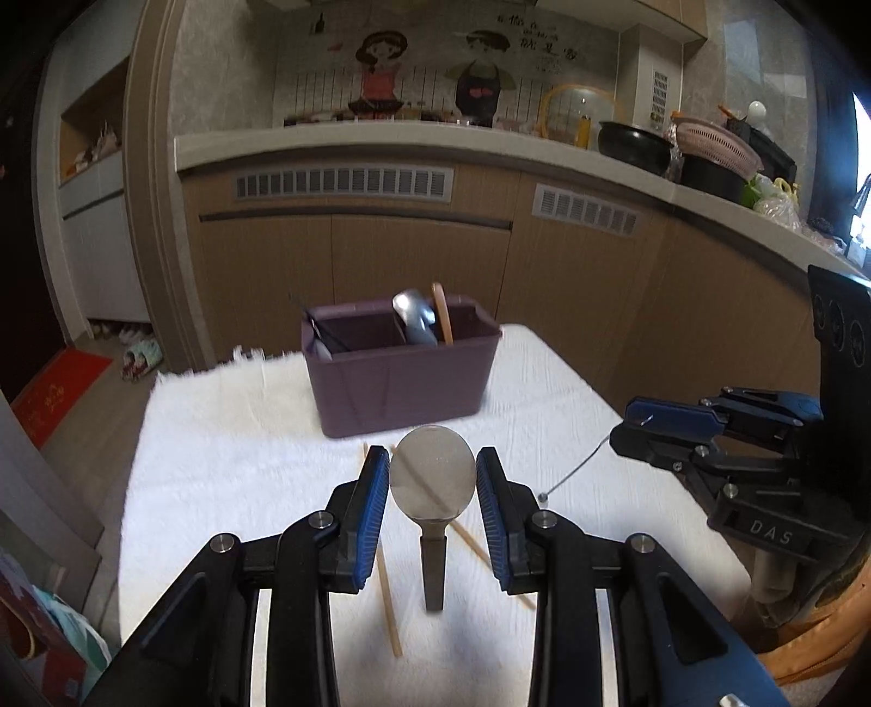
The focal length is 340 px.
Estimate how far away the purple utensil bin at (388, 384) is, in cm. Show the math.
Real size ≈ 17.8 cm
Opposite edges: (309, 375), (497, 345)
Size in the image = √((497 - 309)² + (375 - 345)²) = 190 px
Distance from the camera = focal length × real size / size in the image = 340 × 17.8 / 190 = 31.9 cm
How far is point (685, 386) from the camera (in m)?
0.640
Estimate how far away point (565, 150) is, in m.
0.585
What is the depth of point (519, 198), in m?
0.692
